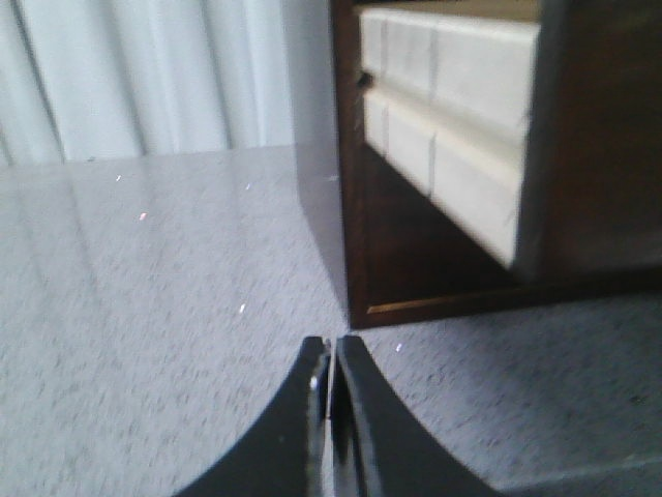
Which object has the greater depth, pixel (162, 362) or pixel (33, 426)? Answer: pixel (162, 362)
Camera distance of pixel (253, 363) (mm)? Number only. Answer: 276
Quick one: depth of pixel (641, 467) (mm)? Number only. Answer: 204
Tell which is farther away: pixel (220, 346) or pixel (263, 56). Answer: pixel (263, 56)
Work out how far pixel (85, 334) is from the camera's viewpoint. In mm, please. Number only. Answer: 309
